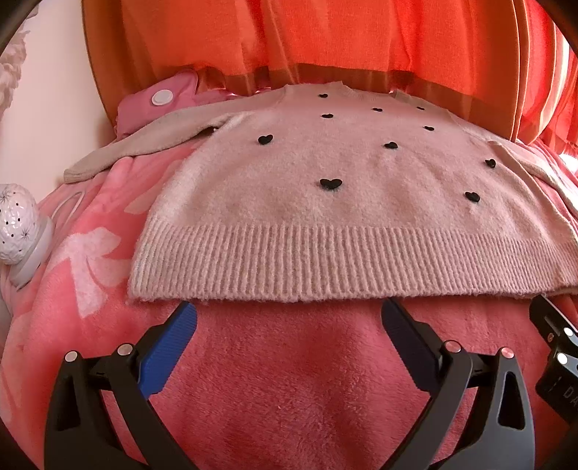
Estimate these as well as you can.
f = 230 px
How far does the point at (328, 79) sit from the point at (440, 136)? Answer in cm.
About 32.0 centimeters
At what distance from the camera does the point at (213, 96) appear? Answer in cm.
About 45.5 centimeters
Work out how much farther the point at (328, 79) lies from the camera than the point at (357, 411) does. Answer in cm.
About 37.3 centimeters
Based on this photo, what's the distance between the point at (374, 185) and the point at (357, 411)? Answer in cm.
About 17.8 centimeters
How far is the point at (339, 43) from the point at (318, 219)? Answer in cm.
About 49.1 centimeters
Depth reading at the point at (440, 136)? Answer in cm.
About 28.5 centimeters
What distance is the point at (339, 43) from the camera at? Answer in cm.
About 38.1 centimeters
